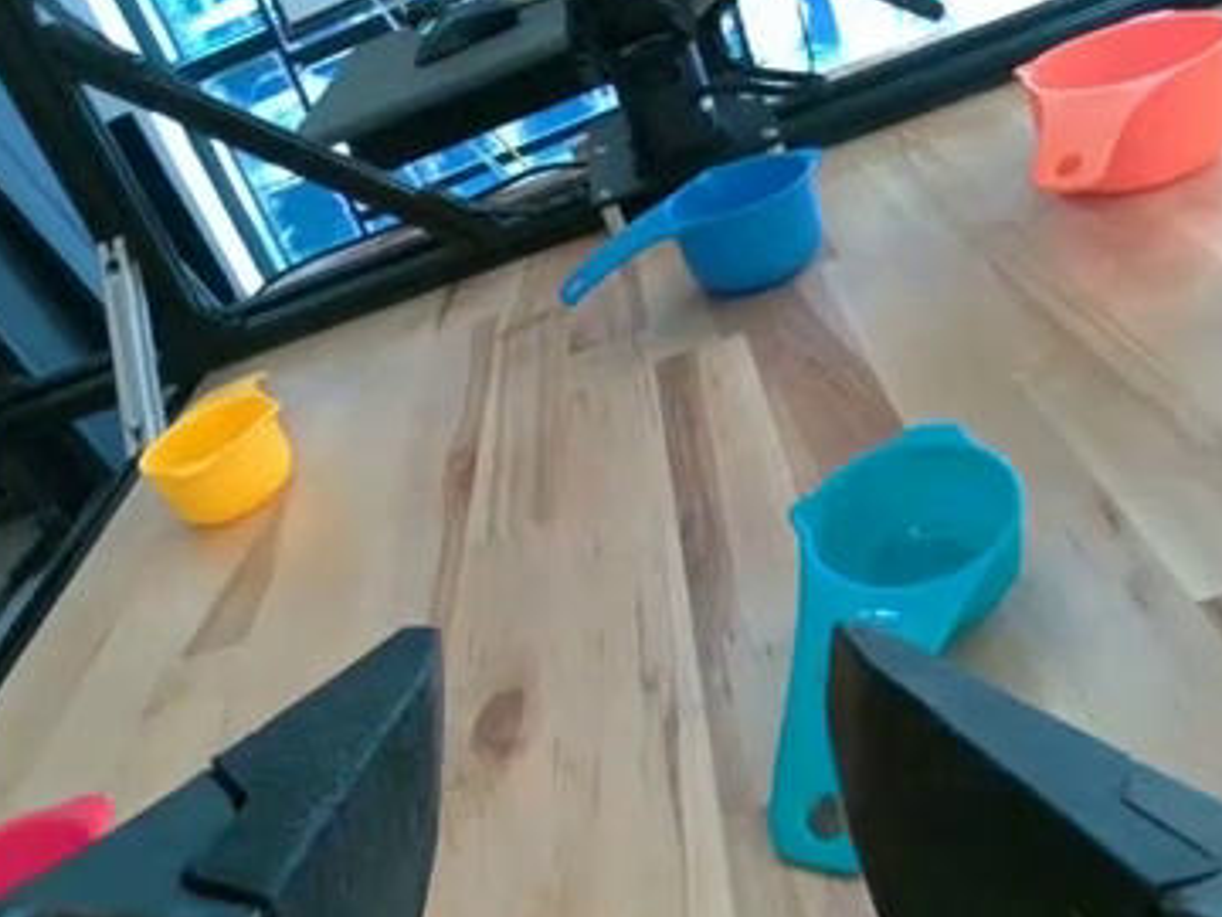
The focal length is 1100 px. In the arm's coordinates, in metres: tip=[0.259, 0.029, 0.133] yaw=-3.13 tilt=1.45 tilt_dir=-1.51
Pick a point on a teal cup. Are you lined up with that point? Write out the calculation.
Teal cup: at (901, 602)
Going straight down, the gripper lands: below the picture
Error right in the picture: about 0.043 m
Error up in the picture: about 0.151 m
Picture right, in the arm's axes = (cos(yaw), sin(yaw)) = (cos(-3.13), sin(-3.13)) = (-1.000, -0.012)
Picture up, in the arm's axes = (-sin(yaw), cos(yaw)) = (0.012, -1.000)
Move = error right * picture right + error up * picture up = 0.043 * (-1.000, -0.012) + 0.151 * (0.012, -1.000) = (-0.041, -0.152) m
Goal = tip + move = (0.259, 0.029) + (-0.041, -0.152) = (0.218, -0.123) m
Length of the move = sqrt((-0.041)^2 + (-0.152)^2) = 0.157 m
Lined up (within 0.02 m)? 0.157 >= 0.02, so no
